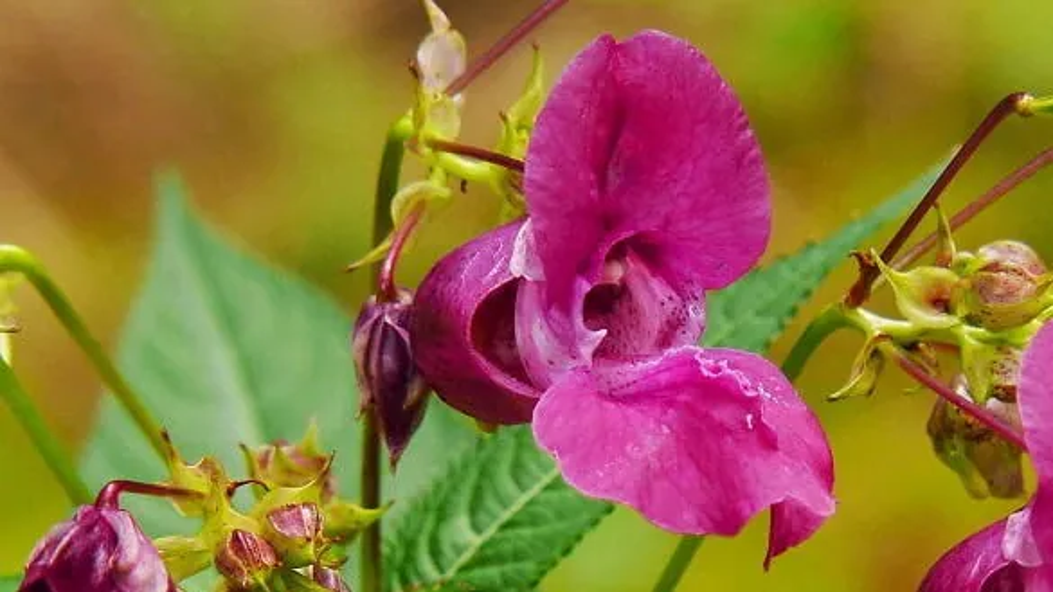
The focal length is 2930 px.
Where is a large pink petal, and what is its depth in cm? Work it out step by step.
Location: (693, 441)
Edge pixels: (535, 409), (830, 474)
Size in pixels = sqrt((830 - 535)^2 + (474 - 409)^2) = 302 px
Real size ≈ 2.1 cm
Distance from the camera = focal length * real size / size in pixels = 2930 * 2.1 / 302 = 20.4 cm
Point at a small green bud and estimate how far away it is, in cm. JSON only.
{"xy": [978, 448], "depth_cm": 22.6}
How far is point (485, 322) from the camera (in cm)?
22.0
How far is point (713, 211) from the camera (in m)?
0.219
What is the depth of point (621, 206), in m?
0.220
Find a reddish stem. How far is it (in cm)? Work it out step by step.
Location: (935, 193)
Edge pixels: (846, 304), (1016, 92)
Size in pixels = sqrt((1016 - 846)^2 + (304 - 92)^2) = 272 px
Real size ≈ 2.0 cm
Distance from the camera = focal length * real size / size in pixels = 2930 * 2.0 / 272 = 21.5 cm
